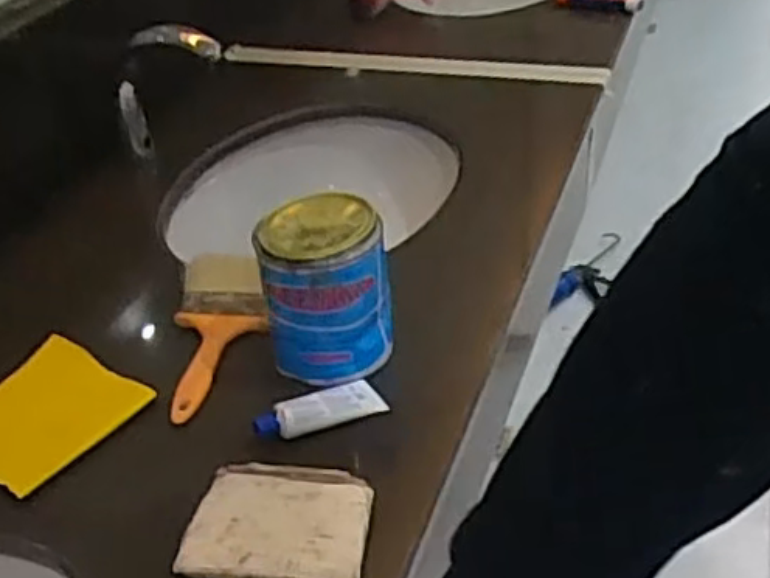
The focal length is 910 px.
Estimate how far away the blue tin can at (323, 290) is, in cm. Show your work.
Opposite edges: (323, 192), (323, 388)
Actual size ≈ 16.7 cm
Size in the image = 388 - 192 = 196 px
Distance from the camera = focal length × actual size / size in the image = 910 × 16.7 / 196 = 77.5 cm
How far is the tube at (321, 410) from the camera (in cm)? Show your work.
Opposite edges: (255, 430), (380, 393)
Actual size ≈ 10.7 cm
Size in the image = √((380 - 255)² + (430 - 393)²) = 130 px
Distance from the camera = focal length × actual size / size in the image = 910 × 10.7 / 130 = 74.9 cm
